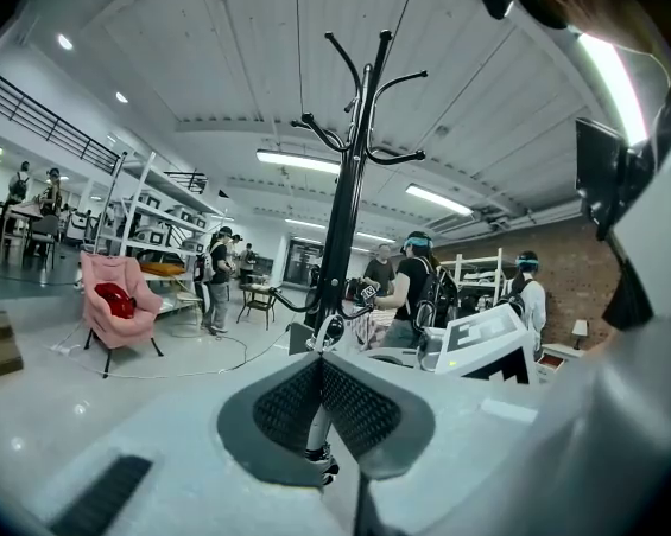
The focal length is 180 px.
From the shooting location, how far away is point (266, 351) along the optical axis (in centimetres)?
206.4

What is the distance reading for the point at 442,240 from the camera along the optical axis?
4.535 m

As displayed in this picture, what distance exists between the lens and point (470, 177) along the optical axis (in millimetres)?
2185

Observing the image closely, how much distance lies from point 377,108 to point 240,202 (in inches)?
161.10

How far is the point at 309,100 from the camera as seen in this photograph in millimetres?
1471

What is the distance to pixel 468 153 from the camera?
176.4cm

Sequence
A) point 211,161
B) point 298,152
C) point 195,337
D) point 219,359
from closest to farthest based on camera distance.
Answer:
point 219,359
point 195,337
point 298,152
point 211,161

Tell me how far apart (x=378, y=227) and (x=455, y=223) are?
1893 mm

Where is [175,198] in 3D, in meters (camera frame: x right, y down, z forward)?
(-2.565, -1.128, 2.127)

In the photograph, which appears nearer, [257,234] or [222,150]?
[222,150]

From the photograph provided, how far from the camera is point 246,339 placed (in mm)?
2210

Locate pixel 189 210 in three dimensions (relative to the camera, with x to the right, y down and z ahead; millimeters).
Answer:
(-2323, -927, 2255)

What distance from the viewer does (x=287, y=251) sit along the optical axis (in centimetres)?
460.4

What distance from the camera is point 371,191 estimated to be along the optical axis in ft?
10.994

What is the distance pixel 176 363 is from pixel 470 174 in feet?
14.206

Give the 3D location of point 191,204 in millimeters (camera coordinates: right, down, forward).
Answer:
(-2475, -1109, 2443)

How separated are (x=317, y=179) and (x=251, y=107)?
1815 millimetres

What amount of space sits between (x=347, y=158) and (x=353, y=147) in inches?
1.03

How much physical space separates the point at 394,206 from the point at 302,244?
2478 mm

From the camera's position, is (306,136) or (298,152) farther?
(298,152)

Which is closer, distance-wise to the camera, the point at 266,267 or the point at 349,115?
the point at 349,115

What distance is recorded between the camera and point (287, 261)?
4.603 meters

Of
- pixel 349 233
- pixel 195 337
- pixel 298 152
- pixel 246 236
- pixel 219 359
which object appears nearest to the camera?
pixel 349 233
